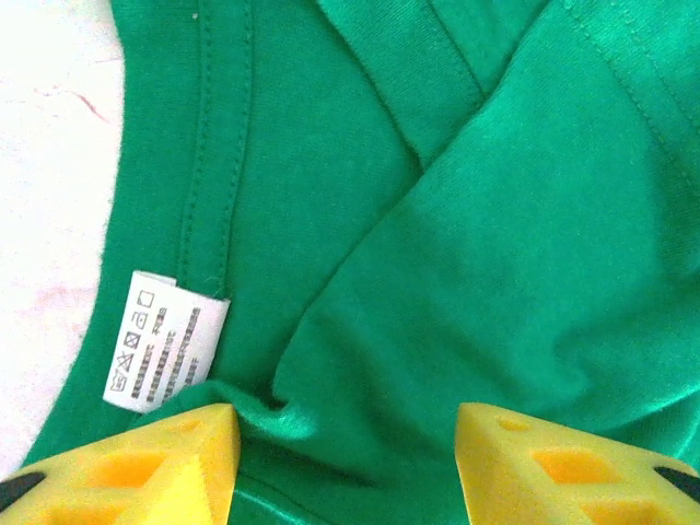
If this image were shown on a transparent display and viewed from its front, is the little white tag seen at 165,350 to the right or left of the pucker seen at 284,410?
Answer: left
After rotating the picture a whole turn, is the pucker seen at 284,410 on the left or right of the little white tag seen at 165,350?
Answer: right
